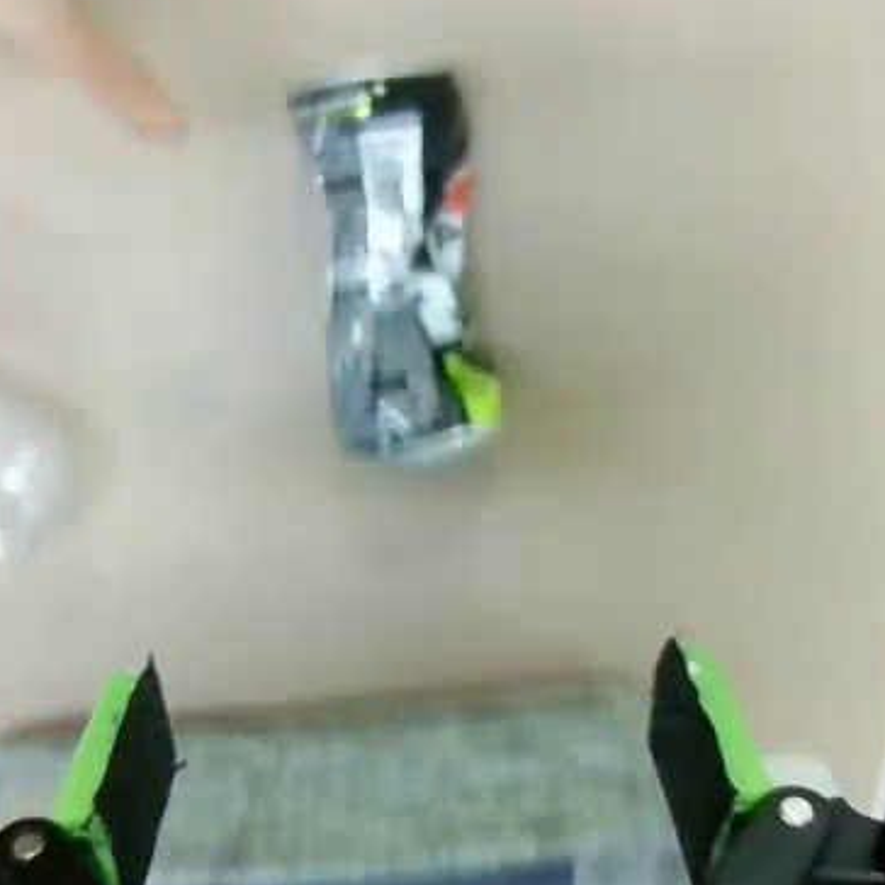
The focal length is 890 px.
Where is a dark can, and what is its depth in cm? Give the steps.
Location: (395, 271)
Edge pixels: (374, 77), (427, 462)
Size in pixels = sqrt((427 - 374)^2 + (462 - 77)^2) = 389 px
Actual size: about 11.0 cm
Distance = focal length * actual size / size in pixels = 890 * 11.0 / 389 = 25.2 cm
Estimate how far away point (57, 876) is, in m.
0.09
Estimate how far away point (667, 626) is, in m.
0.30
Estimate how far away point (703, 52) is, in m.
0.26
